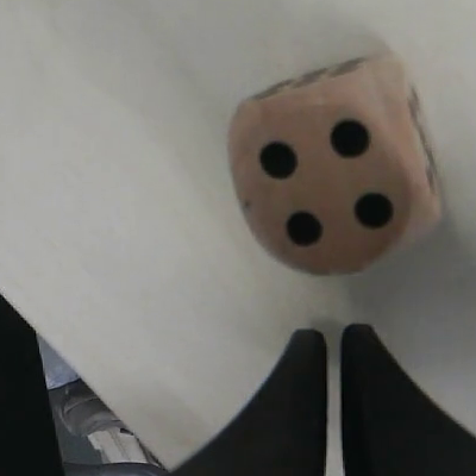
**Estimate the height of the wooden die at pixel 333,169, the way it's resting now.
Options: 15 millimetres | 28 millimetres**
28 millimetres

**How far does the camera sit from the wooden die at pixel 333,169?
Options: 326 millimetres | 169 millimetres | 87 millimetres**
87 millimetres

